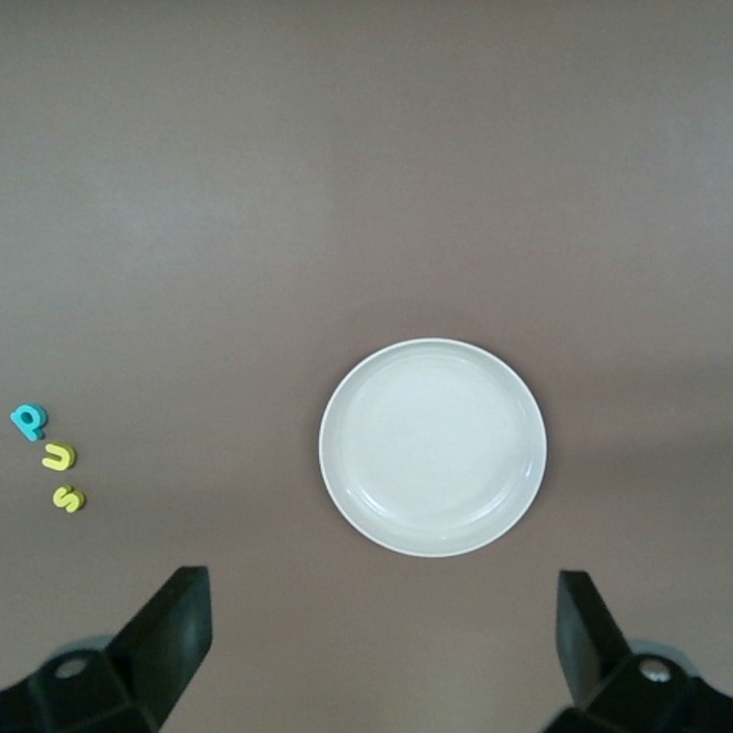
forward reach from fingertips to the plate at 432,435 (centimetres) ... 36.5
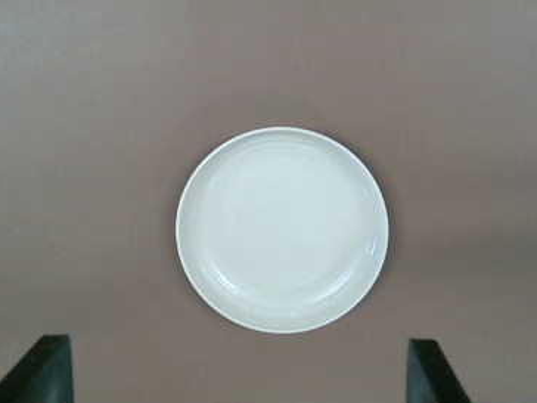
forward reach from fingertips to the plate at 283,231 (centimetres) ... 38.1
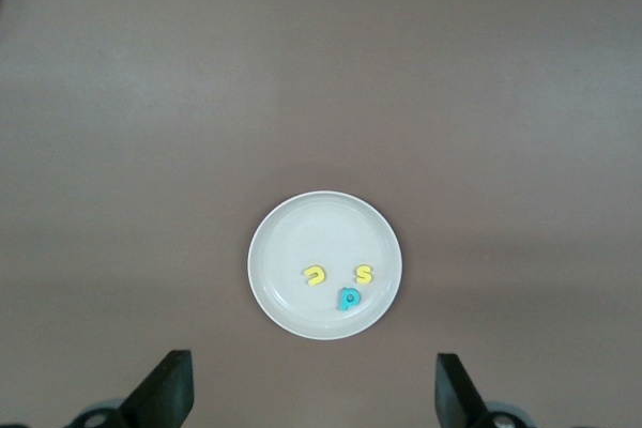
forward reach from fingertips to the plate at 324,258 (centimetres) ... 38.3
